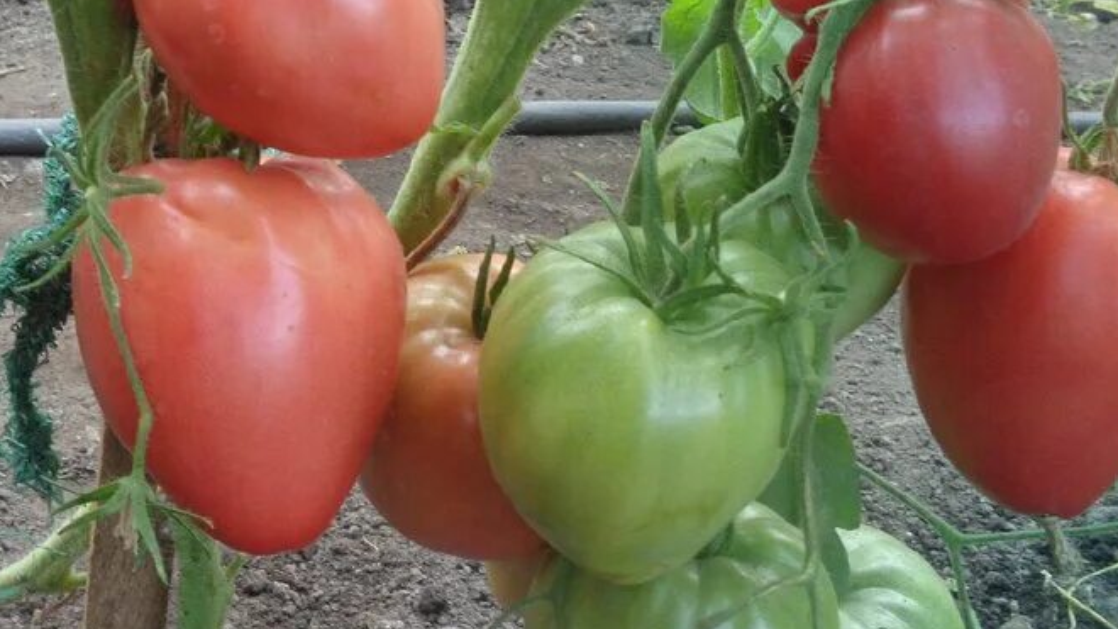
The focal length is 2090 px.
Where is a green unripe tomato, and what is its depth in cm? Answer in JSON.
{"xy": [630, 402], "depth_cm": 44.9}
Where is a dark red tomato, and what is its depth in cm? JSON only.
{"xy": [251, 338], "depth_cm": 46.3}
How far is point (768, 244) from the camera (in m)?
0.49
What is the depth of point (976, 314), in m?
0.50
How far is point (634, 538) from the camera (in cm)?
46.3
